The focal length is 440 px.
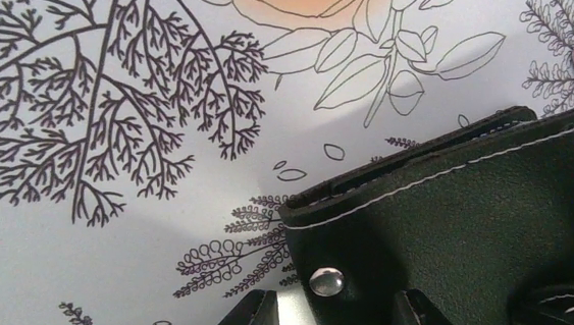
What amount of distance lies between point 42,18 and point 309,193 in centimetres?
5.5

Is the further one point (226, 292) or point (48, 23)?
point (226, 292)

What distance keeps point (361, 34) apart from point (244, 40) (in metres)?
0.024

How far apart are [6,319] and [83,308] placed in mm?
12

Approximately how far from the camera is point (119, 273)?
0.279 ft

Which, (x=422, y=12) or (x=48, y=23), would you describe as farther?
(x=422, y=12)

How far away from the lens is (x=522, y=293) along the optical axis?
0.101m

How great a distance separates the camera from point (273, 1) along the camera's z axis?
79mm

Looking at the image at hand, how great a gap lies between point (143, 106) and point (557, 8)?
0.322 ft

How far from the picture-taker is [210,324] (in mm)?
95

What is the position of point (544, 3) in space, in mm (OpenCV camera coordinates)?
(62, -39, 100)

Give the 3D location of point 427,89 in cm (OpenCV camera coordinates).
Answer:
(3.2, -1.6, 9.6)

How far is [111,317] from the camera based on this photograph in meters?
0.087

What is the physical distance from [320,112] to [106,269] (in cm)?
5.0

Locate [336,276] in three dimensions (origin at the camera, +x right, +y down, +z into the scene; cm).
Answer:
(1.0, 2.3, 8.7)

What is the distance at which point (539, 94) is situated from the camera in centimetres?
10.8

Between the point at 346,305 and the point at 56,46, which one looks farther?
the point at 346,305

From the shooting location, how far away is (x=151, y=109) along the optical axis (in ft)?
0.256

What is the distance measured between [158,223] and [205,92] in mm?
26

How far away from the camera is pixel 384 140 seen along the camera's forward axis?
96mm

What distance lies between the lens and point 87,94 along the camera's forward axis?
2.91 inches
